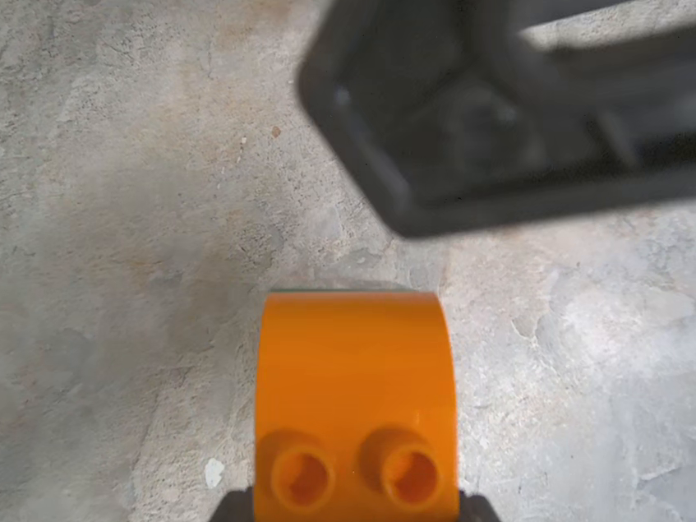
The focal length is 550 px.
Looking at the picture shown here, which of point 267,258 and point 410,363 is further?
point 267,258

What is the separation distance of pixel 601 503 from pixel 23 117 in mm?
243

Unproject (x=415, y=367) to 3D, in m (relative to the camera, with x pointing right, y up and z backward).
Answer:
(0.010, -0.014, -0.080)

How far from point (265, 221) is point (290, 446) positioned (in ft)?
0.414

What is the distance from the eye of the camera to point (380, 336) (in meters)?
0.081

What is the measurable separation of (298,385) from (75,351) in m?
0.142

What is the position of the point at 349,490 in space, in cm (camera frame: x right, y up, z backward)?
(0.0, -2.9, -7.9)

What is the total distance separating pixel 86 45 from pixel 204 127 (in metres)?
0.048

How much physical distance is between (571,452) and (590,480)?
1.2 cm

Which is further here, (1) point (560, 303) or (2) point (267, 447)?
(1) point (560, 303)

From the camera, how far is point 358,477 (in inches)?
3.10

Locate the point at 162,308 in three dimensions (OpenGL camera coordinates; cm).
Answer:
(-6.4, -1.4, -19.5)

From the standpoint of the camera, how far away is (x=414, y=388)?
8.0 centimetres

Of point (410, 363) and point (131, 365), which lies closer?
point (410, 363)

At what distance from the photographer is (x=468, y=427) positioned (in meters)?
0.205

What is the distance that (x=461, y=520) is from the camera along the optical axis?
0.088 m

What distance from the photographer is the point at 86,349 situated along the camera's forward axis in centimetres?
19.3

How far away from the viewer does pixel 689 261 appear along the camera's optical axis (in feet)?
0.693

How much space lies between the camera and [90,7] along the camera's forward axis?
189 millimetres

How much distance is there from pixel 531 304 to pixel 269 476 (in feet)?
0.495

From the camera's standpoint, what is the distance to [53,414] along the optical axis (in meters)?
0.193
